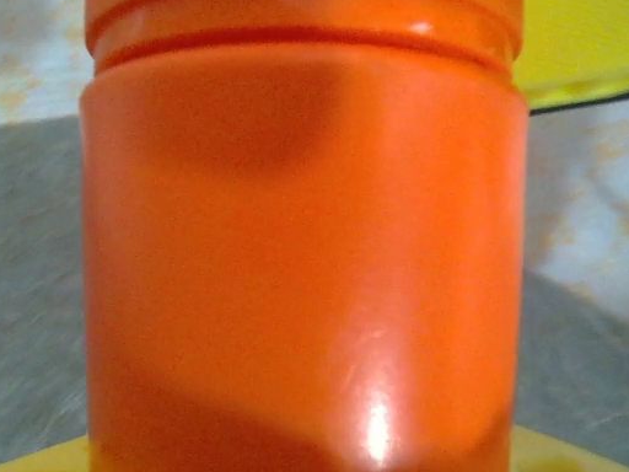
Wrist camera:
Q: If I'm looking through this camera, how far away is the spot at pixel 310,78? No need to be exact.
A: 0.05 meters
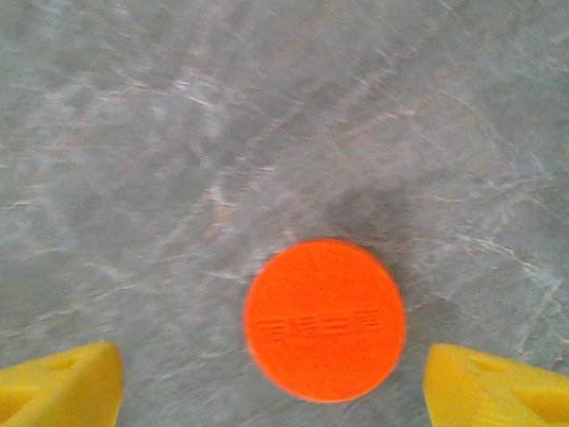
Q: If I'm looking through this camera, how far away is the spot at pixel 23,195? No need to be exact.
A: 0.17 meters
